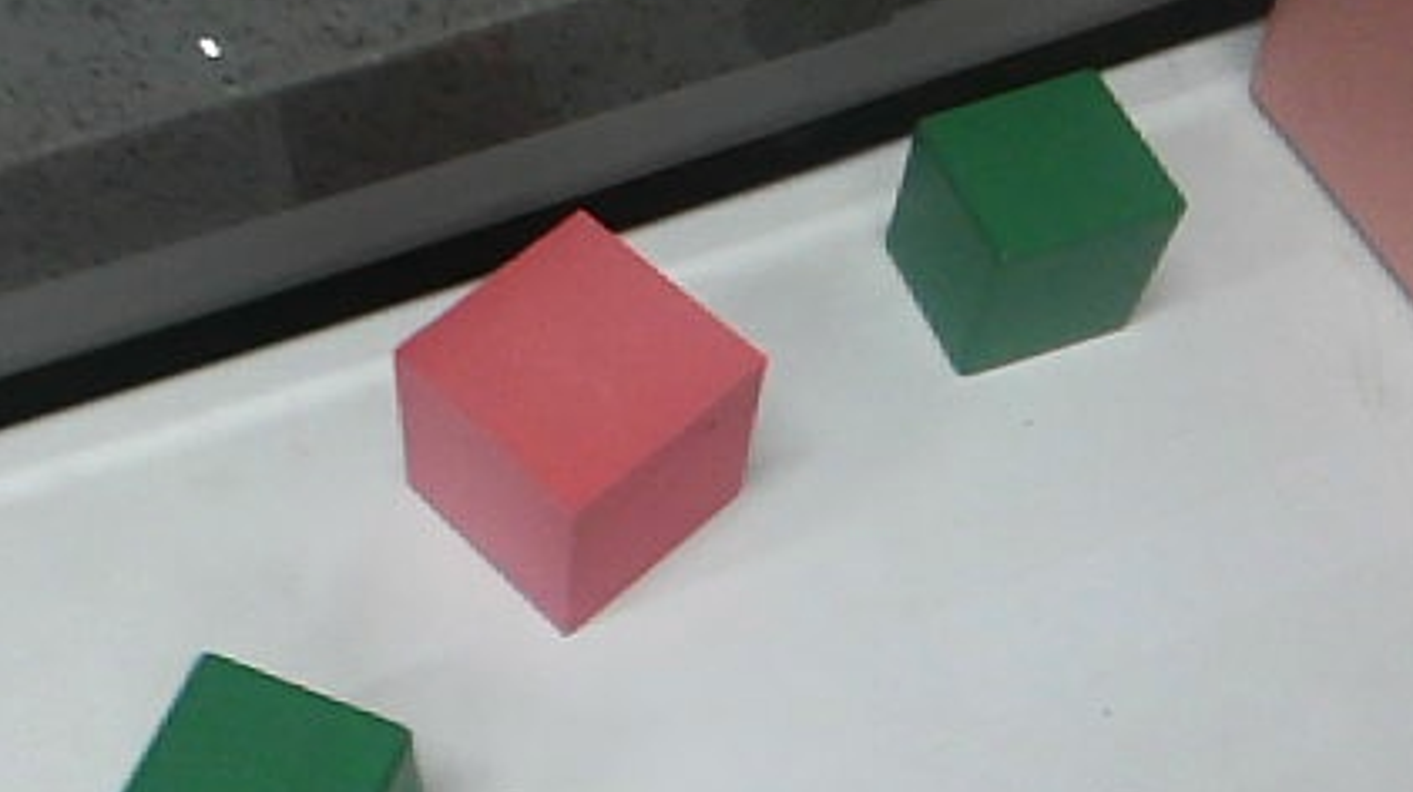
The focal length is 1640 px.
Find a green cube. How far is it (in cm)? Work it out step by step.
Location: (1035, 223)
Endpoints: (896, 262), (1165, 178)
Apparent size = sqrt((1165 - 896)^2 + (262 - 178)^2) = 282 px
Actual size ≈ 6.9 cm
Distance from the camera = focal length * actual size / apparent size = 1640 * 6.9 / 282 = 40.1 cm
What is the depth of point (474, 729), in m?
0.385
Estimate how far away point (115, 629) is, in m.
0.398
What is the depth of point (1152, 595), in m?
0.400
